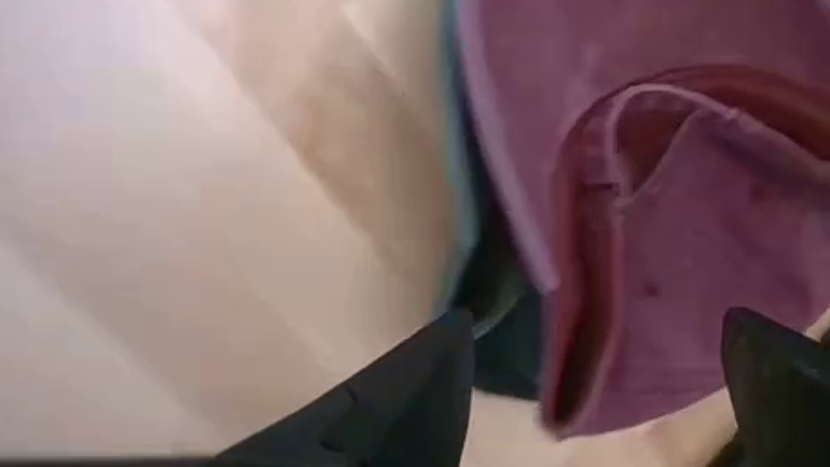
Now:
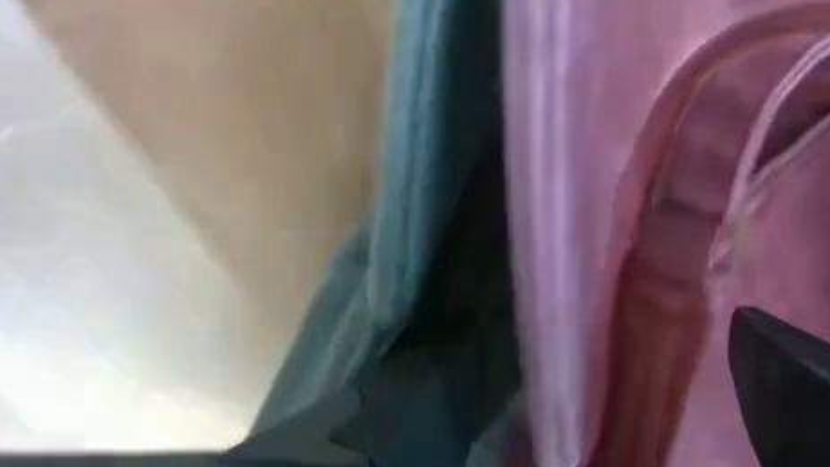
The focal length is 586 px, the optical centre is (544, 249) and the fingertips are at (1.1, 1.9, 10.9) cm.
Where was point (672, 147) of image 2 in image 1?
[579, 161]
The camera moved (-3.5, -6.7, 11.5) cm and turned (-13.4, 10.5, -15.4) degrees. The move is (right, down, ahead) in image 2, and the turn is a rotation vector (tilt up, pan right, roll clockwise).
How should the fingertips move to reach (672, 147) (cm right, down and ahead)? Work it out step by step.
In image 1: (579, 161)
Lens distortion: small
Without the rotation = (579, 161) rotated by (13.4, -10.5, 15.4) degrees = (514, 13)
Shift in x = 514 - 672 = -158 px
Pixels from centre = 514 - 544 = -30 px
Depth = (focal length * move right - pixels from centre * move ahead) / shift = (586 * (-3.5) - (-30) * 11.5) / (-158) = (-2051 - (-345)) / (-158) = -1706 / (-158) = 10.8 cm
Right of the camera = (x - centre x) * depth / focal length = (672 - 544) * 10.8 / 586 = 2.4 cm
Down from the camera = (y - centre y) * depth / focal length = (147 - 249) * 10.8 / 586 = -1.9 cm
From the fingertips = (right, down, depth) - fingertips = (2.4, -1.9, 10.8) - (1.1, 1.9, 10.9) = (1.3, -3.8, -0.1) cm
Is that point where the fingertips would close? no
